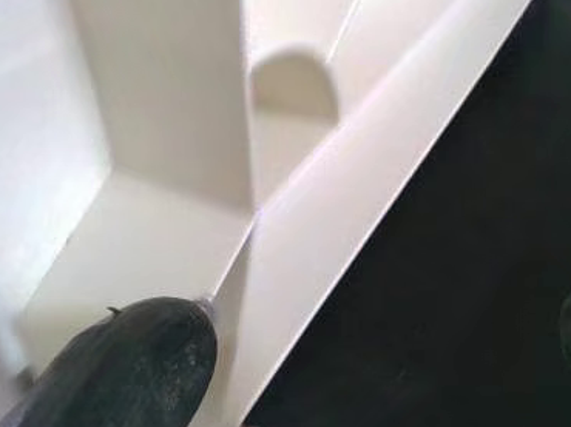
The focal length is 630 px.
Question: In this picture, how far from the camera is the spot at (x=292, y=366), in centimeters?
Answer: 18.0 centimeters.

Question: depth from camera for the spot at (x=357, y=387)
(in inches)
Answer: 6.9 inches.

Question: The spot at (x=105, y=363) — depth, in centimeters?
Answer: 7.2 centimeters.

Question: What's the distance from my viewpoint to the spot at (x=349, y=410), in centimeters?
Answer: 17.0 centimeters.

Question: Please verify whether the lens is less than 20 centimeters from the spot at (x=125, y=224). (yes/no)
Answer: Yes.

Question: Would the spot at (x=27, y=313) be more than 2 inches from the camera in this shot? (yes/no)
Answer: Yes.

